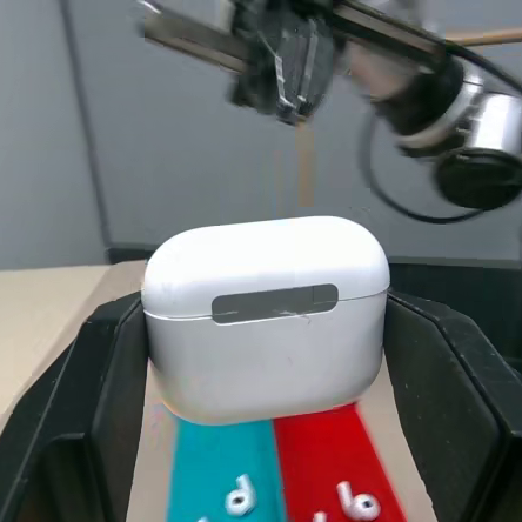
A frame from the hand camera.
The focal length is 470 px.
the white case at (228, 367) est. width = 4.7 centimetres
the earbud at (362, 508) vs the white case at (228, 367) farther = the earbud
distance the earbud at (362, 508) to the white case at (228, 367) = 23.5 centimetres
